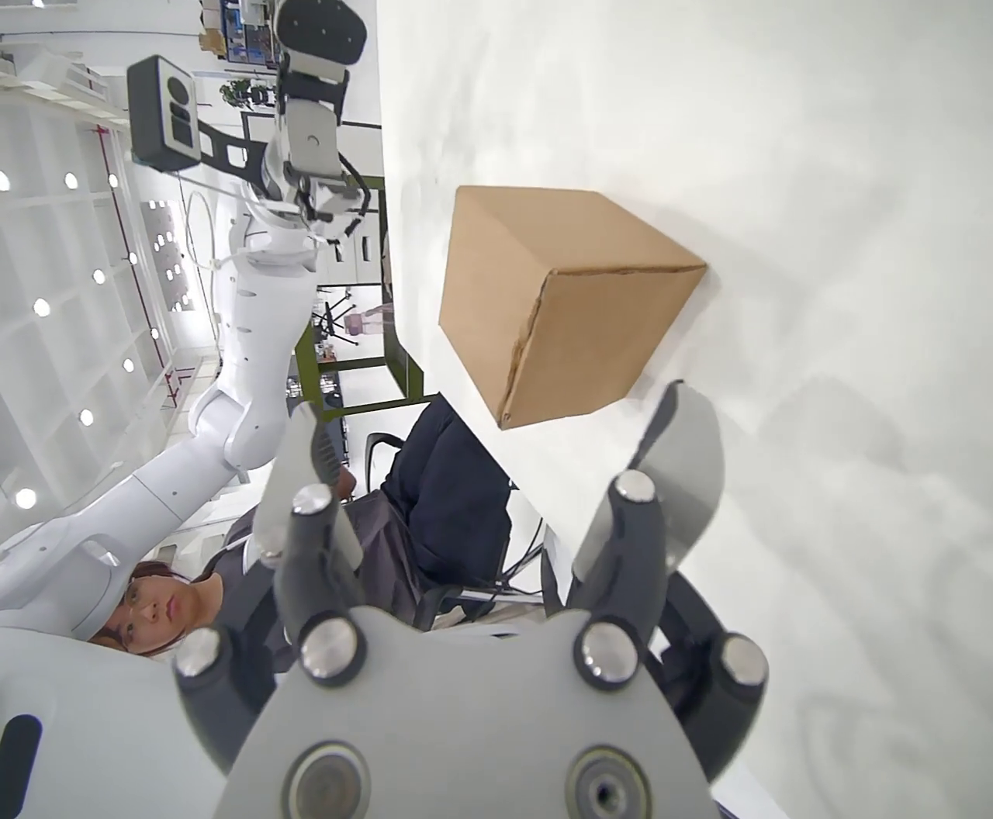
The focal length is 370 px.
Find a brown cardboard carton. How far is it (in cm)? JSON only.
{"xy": [563, 294], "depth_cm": 12.6}
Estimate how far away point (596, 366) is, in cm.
16.5
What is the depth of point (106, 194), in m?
5.128
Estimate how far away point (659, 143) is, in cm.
15.5
